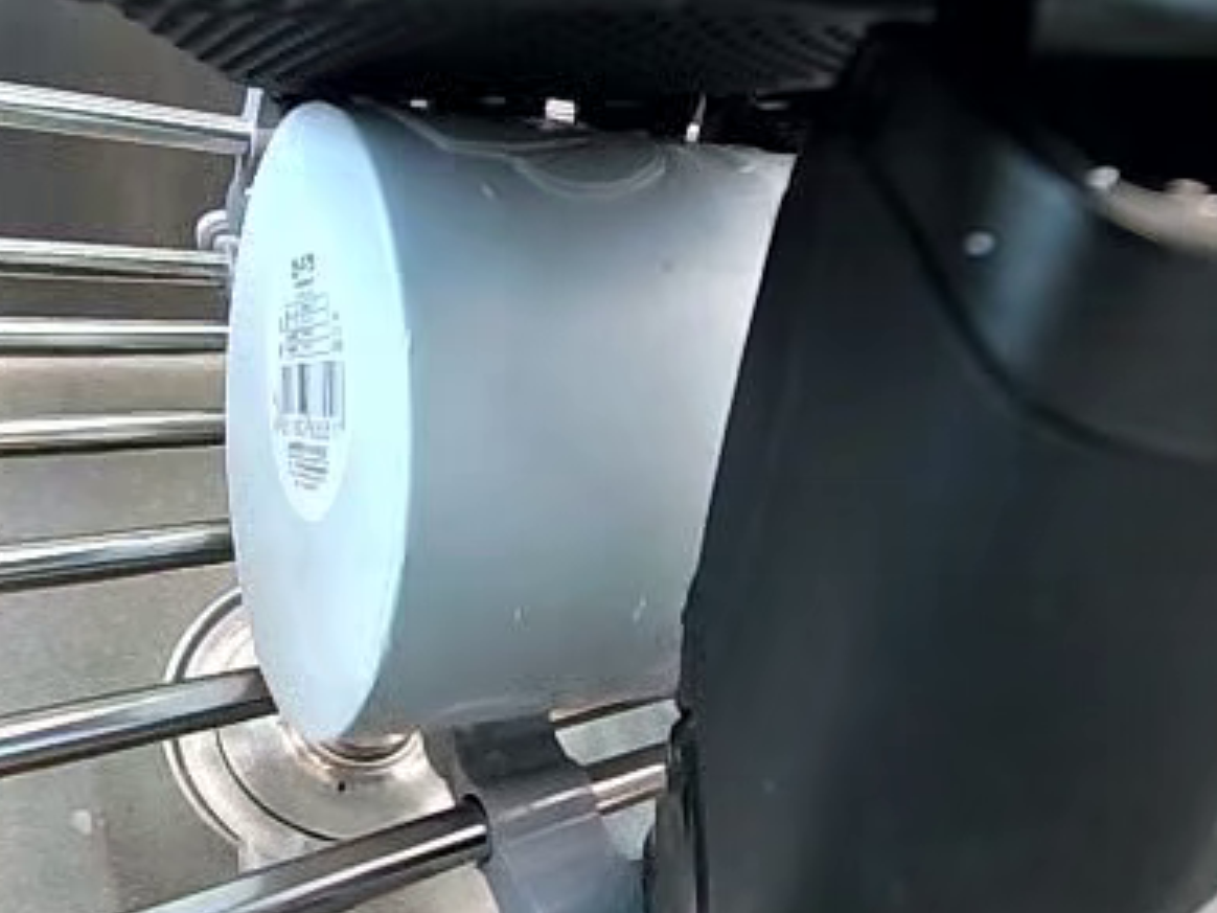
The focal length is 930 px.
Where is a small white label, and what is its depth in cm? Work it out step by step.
Pixel: (305, 368)
Opposite edges: (308, 249), (308, 519)
Size in pixels = 519 − 249 = 270 px
Real size ≈ 2.5 cm
Depth = focal length × real size / size in pixels = 930 × 2.5 / 270 = 8.6 cm
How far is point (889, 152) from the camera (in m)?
0.051
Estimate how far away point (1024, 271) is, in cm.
4.5
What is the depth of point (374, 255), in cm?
7.2
